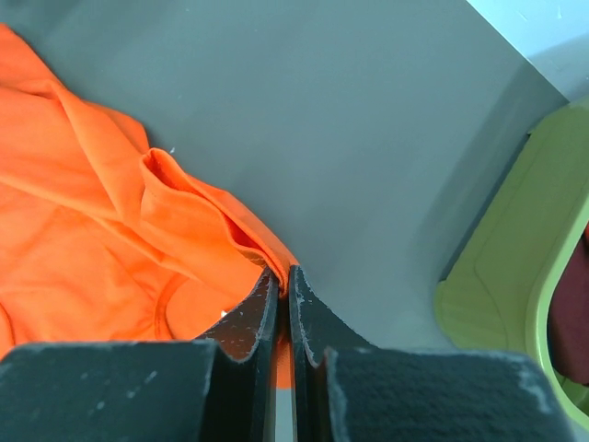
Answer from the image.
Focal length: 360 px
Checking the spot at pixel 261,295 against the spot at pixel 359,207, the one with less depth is the spot at pixel 261,295.
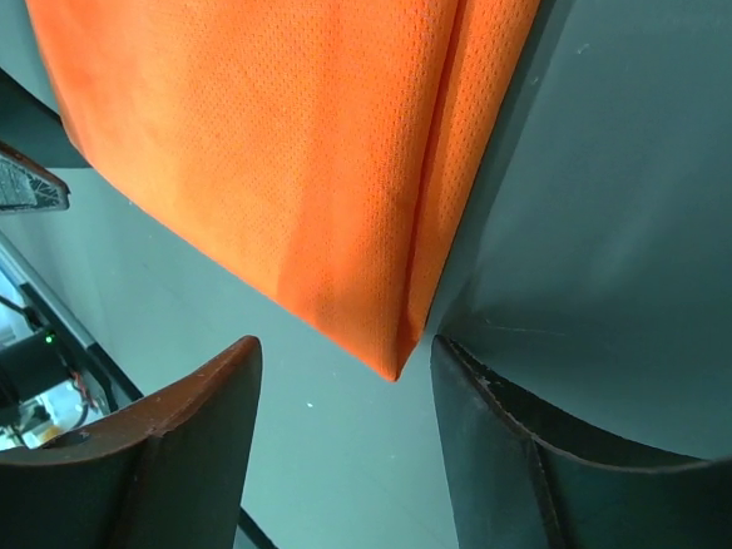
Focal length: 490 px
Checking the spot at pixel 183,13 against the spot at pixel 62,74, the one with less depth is the spot at pixel 183,13.
